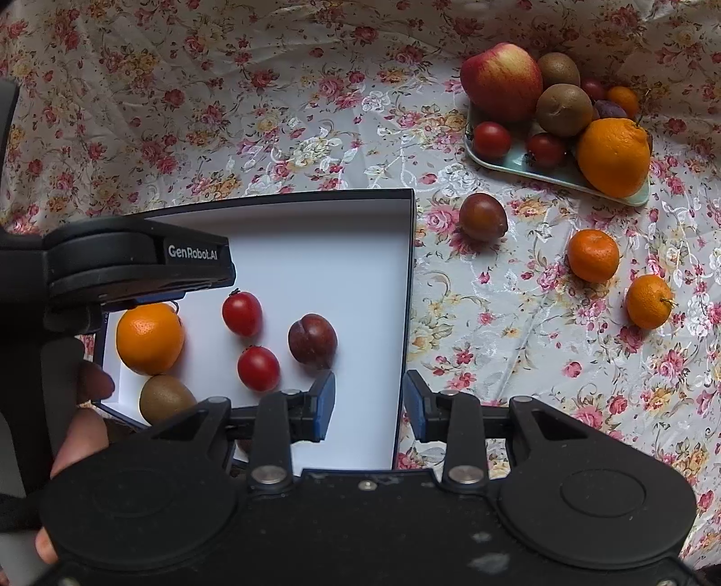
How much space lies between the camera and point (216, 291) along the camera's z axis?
11.24 inches

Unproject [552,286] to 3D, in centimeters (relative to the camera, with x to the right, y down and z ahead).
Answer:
(13.8, -0.7, 22.8)

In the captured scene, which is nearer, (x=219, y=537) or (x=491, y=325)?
(x=219, y=537)

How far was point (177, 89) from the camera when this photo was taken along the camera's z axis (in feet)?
0.924

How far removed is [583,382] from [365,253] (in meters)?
0.198

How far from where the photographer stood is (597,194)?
0.747 feet

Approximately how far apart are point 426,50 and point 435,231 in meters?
0.212

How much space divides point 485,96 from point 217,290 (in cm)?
29.0

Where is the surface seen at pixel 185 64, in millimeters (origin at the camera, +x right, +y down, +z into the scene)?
(-203, -254, 263)

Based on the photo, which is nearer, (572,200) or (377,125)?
(572,200)

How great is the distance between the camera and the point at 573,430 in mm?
67

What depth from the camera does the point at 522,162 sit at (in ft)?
0.835

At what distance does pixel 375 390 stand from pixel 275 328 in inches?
3.75

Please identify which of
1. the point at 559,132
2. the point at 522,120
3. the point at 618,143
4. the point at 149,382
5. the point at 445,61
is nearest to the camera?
the point at 618,143

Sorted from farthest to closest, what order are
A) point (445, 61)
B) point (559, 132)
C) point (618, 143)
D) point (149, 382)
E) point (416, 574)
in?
point (445, 61) > point (149, 382) > point (559, 132) > point (618, 143) > point (416, 574)

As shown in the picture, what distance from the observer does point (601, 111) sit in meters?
0.225

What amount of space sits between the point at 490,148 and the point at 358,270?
14.9 centimetres

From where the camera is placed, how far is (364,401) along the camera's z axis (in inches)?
9.37

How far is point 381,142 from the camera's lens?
29.2 cm

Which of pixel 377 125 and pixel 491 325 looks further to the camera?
pixel 377 125

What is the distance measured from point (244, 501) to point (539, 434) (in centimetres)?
6.5

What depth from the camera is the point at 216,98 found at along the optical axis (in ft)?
1.003

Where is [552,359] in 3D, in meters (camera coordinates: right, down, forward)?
(0.134, 0.047, 0.217)
